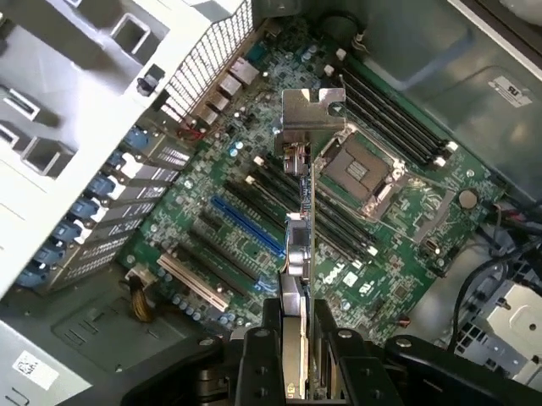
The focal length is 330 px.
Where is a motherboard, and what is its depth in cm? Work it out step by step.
Pixel: (403, 196)
Edges: (202, 137), (422, 295)
Span in pixels = sqrt((422 - 202)**2 + (295 - 137)**2) = 271 px
Actual span ~ 28.8 cm
Distance = focal length * actual span / span in pixels = 330 * 28.8 / 271 = 35.1 cm
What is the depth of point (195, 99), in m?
0.298
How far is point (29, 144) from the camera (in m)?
0.325
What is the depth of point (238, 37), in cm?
28.8
